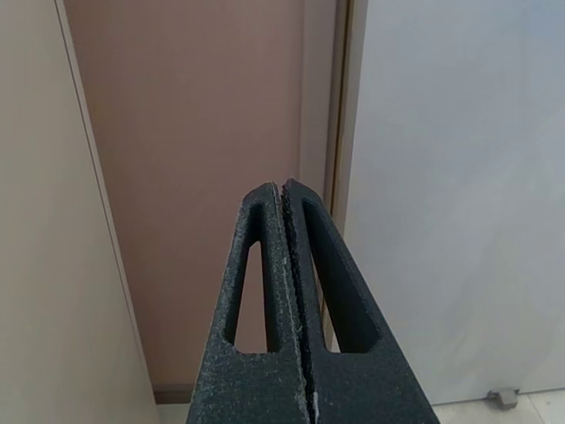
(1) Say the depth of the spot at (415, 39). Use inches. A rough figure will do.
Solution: 21
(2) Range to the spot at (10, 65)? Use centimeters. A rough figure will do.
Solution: 33
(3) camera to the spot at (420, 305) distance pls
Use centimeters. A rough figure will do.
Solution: 76
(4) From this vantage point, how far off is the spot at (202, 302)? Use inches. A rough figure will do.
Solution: 32
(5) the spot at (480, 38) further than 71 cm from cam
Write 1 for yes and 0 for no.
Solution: 0
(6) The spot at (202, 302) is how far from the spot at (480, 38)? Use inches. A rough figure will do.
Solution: 21
